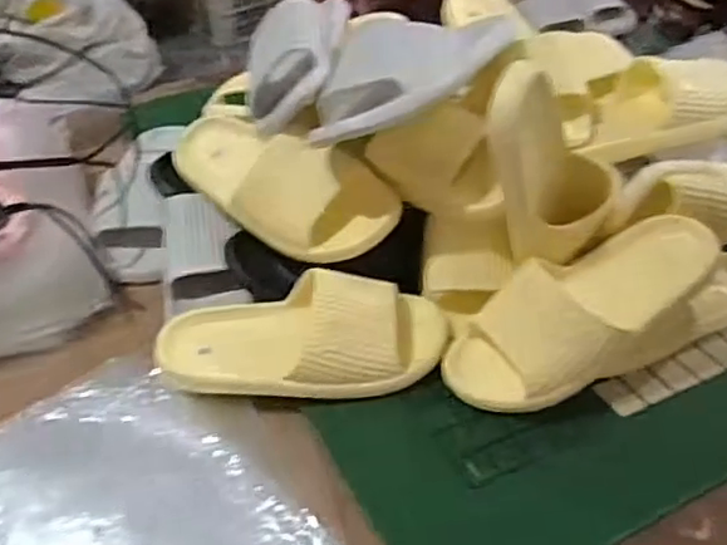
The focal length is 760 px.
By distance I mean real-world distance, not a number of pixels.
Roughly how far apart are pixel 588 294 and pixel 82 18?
2.37 metres

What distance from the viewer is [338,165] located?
28.17 inches

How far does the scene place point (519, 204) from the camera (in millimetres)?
645

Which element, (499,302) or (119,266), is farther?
(119,266)

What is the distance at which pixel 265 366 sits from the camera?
682 millimetres

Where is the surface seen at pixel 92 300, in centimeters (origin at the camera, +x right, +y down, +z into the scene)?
(-27.7, 2.9, 77.0)

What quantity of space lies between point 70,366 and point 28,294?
3.34 inches

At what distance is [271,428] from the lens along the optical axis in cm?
64.4

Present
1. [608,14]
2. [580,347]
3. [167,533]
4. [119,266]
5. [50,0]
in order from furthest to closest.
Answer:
[50,0] → [608,14] → [119,266] → [580,347] → [167,533]

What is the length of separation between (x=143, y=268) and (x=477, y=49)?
418mm

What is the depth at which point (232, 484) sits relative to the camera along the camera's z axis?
59.0 centimetres

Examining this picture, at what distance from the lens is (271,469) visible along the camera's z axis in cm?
60.4

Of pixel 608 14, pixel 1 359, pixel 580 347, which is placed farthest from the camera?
pixel 608 14

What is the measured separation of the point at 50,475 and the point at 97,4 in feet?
7.70

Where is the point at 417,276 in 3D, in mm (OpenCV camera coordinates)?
(53, 4, 741)

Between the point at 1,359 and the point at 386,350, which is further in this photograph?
the point at 1,359

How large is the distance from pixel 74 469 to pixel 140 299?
0.735 ft

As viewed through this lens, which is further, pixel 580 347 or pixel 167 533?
pixel 580 347

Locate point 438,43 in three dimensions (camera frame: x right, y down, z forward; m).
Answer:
(0.072, -0.220, 0.726)

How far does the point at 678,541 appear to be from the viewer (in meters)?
0.57

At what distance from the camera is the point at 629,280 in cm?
67.2

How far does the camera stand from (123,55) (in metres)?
2.69

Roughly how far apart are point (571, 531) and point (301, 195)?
1.253 feet
